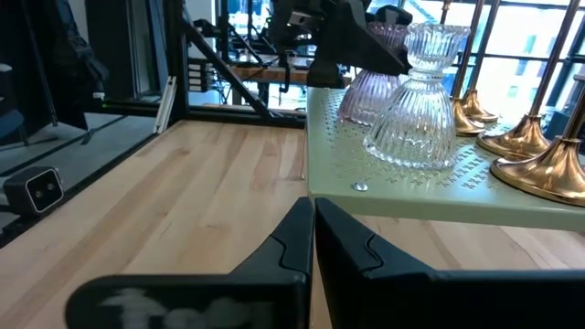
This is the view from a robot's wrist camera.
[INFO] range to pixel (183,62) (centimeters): 72.3
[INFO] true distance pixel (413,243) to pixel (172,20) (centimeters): 67.8
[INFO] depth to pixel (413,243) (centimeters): 37.1
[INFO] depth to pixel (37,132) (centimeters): 290.7
